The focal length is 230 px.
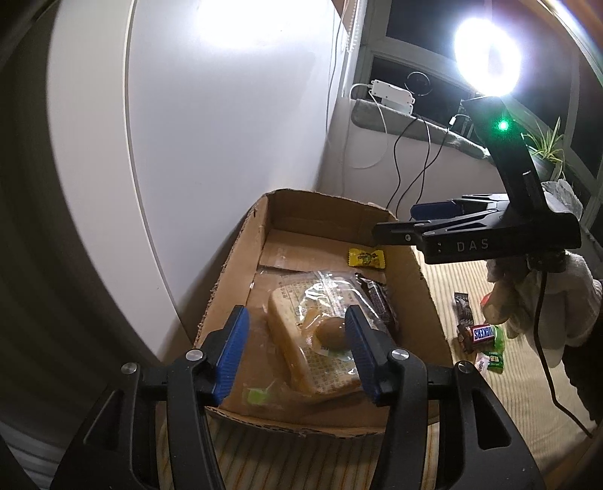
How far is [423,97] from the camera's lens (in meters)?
1.300

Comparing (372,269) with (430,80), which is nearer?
(372,269)

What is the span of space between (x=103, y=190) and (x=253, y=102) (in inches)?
6.12

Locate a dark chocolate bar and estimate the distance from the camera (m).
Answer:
[377,302], 0.210 m

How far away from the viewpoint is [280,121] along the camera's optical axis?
0.250 metres

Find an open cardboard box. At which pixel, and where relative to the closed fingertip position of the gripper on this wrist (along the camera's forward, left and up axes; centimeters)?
(426, 302), offset (4.9, -11.6, -1.3)

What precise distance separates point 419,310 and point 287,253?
0.165 m

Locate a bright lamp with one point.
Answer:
(486, 60)

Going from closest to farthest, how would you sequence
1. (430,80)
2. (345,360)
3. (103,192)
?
1. (103,192)
2. (345,360)
3. (430,80)

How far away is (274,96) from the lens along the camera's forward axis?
0.683ft

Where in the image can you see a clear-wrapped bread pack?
(320,339)

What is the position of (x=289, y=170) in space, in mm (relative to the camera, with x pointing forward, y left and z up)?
(357, 12, 126)

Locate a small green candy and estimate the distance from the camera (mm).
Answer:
(256, 396), 141 mm

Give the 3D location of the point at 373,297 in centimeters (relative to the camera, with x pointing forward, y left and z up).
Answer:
(21.4, -7.5, -4.8)

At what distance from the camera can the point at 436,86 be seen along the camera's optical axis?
1.163 meters

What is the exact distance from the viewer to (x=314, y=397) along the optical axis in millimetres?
130

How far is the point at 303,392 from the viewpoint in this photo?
0.131 metres

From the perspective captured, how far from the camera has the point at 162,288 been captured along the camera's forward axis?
0.127m

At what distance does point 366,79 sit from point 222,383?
147.2 cm

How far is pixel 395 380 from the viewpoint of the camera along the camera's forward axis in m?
0.066

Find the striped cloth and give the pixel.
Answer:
(524, 402)

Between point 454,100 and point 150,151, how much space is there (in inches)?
74.15

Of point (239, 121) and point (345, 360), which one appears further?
point (239, 121)
